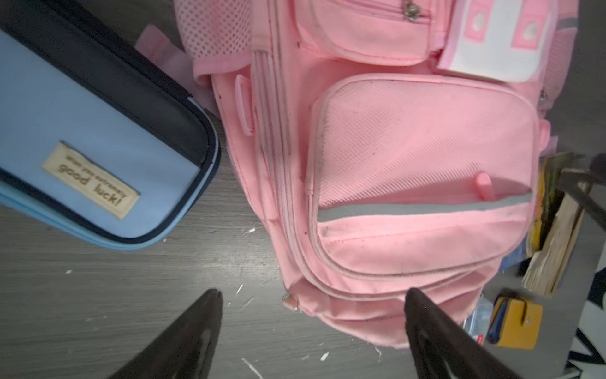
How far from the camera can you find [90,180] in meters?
0.126

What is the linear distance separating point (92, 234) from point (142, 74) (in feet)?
0.318

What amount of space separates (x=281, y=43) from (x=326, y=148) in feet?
0.211

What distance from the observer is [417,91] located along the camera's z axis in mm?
162

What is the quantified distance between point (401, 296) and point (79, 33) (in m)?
0.264

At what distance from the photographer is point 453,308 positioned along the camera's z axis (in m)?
0.192

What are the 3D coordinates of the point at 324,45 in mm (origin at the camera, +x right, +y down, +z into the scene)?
(9, -81, 135)

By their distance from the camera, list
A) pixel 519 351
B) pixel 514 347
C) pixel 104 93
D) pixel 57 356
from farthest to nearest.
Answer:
pixel 519 351 > pixel 514 347 > pixel 57 356 > pixel 104 93

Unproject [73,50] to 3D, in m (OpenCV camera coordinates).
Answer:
(-0.130, -0.067, 0.115)

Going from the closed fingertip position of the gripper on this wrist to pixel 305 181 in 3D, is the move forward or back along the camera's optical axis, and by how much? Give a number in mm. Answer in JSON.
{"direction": "forward", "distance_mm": 48}

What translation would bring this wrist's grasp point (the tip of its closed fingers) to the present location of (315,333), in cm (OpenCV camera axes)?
(0.6, 11.4, 15.1)

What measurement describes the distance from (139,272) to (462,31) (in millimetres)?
324

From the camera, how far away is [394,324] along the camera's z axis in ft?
0.559

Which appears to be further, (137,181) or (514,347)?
(514,347)

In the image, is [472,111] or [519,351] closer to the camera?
[472,111]

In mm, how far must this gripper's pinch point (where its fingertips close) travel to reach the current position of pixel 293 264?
65

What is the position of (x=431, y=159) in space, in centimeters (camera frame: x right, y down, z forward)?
(10.0, -1.7, 17.5)

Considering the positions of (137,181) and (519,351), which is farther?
(519,351)

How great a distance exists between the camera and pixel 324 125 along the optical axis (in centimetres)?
14.1

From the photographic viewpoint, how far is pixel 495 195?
188mm

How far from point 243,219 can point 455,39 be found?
229mm

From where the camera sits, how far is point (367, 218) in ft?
0.499

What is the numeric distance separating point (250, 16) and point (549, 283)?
0.500 meters

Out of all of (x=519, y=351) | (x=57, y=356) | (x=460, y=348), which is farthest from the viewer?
(x=519, y=351)

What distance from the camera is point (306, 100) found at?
138 millimetres

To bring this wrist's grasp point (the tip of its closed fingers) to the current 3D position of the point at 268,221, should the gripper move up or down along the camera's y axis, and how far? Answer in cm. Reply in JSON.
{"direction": "up", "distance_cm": 2.5}

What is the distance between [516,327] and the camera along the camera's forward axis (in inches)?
13.39
